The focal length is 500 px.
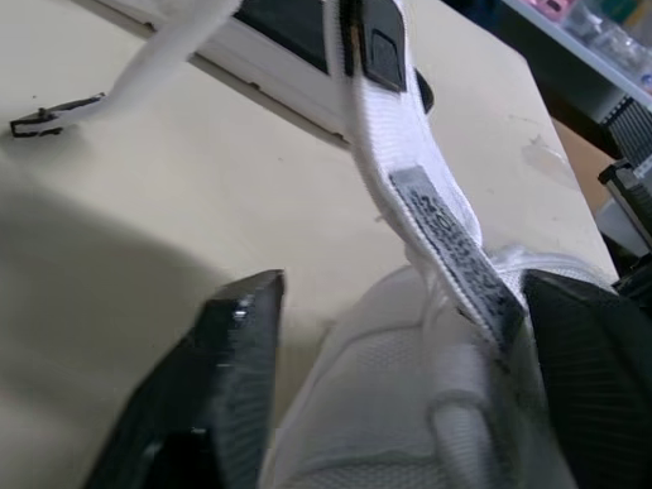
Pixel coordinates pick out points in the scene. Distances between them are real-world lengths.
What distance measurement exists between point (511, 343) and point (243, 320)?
1.93 inches

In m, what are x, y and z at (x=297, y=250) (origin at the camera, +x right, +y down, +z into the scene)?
(-0.010, 0.002, 0.182)

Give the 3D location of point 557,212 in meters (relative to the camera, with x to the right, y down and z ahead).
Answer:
(0.161, -0.022, 0.334)

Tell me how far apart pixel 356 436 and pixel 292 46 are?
0.20 metres

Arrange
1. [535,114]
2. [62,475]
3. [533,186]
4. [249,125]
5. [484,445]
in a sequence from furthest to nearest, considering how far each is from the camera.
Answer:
[535,114] > [533,186] > [249,125] > [62,475] > [484,445]

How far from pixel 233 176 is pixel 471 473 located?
14.7 centimetres

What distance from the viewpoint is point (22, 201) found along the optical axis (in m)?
0.14

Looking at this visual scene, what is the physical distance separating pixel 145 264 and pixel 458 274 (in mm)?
94

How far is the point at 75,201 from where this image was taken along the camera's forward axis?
0.15 metres

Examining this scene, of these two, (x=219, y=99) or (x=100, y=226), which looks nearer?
(x=100, y=226)

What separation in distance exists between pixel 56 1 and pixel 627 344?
24.0 centimetres

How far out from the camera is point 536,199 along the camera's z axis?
0.33 meters

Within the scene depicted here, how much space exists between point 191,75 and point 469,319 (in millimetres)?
183

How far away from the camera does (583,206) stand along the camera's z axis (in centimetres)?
36.8

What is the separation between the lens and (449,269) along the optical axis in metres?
0.09

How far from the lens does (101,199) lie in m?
0.15

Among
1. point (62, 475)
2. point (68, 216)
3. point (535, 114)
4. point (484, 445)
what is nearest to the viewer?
point (484, 445)

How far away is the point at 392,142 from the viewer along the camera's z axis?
0.10 m

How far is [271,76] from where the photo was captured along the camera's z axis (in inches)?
9.27

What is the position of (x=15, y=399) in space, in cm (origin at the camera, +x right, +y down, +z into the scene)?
(-6.5, 3.3, 10.7)

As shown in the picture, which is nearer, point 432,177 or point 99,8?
point 432,177

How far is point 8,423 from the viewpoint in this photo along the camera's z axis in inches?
4.08

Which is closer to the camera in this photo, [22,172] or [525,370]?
[525,370]
